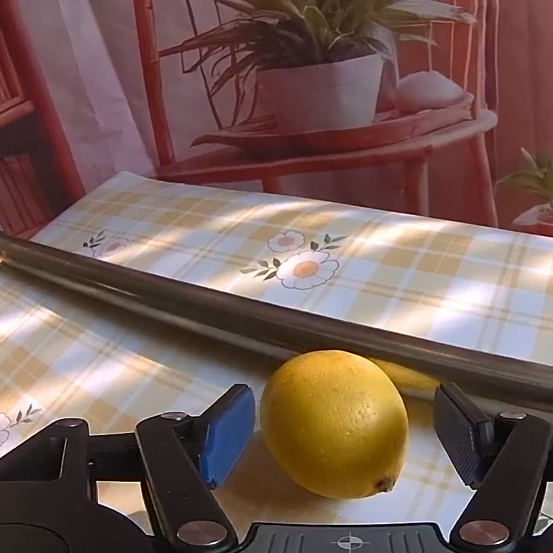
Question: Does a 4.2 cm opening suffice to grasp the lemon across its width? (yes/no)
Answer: no

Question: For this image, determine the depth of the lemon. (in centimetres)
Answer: The distance between the camera and the lemon comes out to 16.4 cm.

